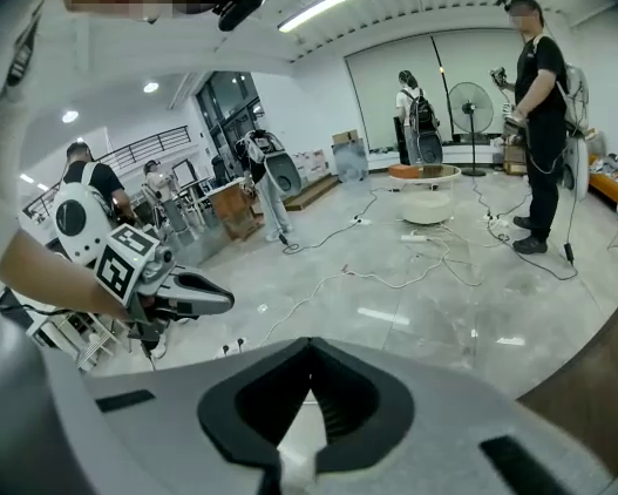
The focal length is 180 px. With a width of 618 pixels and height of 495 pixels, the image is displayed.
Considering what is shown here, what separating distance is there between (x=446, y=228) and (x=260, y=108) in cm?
587.4

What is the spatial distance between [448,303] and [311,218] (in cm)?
189.4

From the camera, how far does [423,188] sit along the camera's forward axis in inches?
54.28

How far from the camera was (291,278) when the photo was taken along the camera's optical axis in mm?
1390

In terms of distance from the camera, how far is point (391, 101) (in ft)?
9.284

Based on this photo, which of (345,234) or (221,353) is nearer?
(221,353)

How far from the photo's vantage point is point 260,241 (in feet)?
7.411

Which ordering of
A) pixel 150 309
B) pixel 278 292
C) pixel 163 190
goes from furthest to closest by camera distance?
pixel 163 190
pixel 278 292
pixel 150 309

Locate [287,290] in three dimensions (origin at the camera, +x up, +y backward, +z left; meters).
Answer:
(-0.315, -1.281, 0.155)

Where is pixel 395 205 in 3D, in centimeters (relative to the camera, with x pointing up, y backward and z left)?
(49.6, -196.1, -102.6)

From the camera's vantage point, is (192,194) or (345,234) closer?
(345,234)

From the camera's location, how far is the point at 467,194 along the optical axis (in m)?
1.704

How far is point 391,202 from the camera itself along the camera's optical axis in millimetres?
2092

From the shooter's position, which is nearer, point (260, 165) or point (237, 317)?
point (237, 317)

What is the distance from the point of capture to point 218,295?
23.3 cm

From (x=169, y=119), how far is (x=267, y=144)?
8.555 m

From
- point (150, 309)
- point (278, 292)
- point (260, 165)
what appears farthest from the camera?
point (260, 165)

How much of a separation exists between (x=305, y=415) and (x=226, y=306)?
2.279 ft

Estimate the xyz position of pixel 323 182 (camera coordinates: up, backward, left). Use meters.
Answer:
(1.408, -3.717, -0.303)

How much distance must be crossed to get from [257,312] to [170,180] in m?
3.441

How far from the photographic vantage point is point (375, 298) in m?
0.979

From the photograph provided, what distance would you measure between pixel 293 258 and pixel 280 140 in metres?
4.356

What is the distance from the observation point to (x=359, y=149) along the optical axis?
3.343 metres
